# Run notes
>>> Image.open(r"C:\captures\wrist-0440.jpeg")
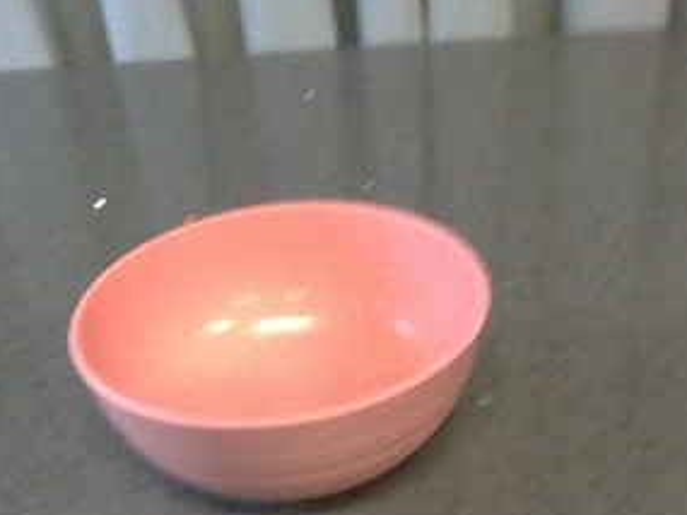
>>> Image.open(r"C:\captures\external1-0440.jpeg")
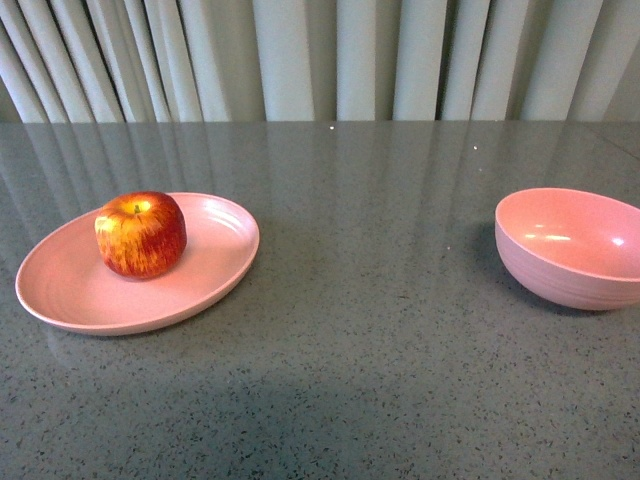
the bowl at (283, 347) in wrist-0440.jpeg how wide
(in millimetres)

125

